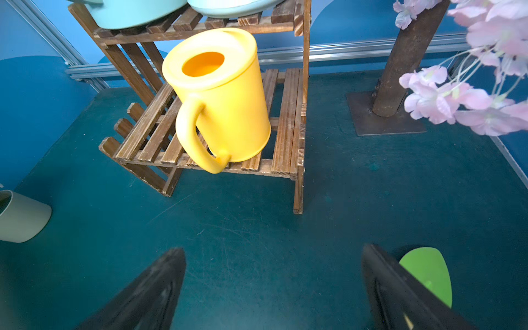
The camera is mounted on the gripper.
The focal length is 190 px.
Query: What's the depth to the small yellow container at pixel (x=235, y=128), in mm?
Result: 205 millimeters, roughly.
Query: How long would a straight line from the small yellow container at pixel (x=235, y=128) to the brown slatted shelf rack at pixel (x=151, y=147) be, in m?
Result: 0.172 meters
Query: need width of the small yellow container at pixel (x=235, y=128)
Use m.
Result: Maybe 0.088 meters.
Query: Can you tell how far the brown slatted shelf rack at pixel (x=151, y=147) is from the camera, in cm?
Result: 29.3 centimeters.
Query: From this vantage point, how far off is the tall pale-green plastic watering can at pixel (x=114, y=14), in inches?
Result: Around 8.6 inches.
